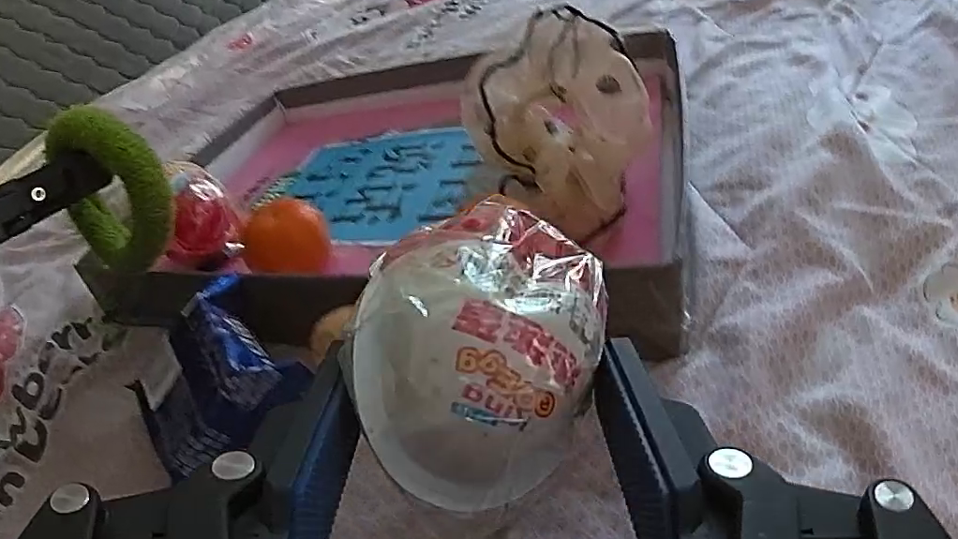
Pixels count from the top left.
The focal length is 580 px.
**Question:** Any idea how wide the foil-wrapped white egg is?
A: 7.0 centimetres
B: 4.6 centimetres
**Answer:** B

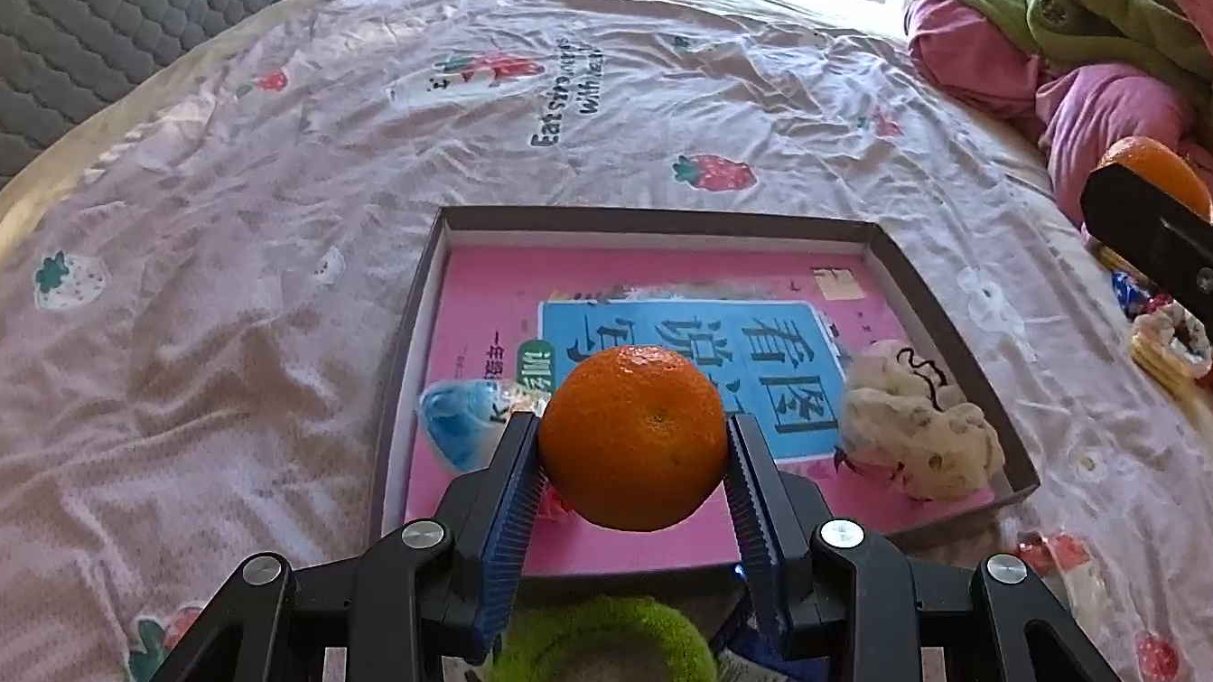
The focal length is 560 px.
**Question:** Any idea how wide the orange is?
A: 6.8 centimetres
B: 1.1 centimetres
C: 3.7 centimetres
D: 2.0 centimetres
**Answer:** C

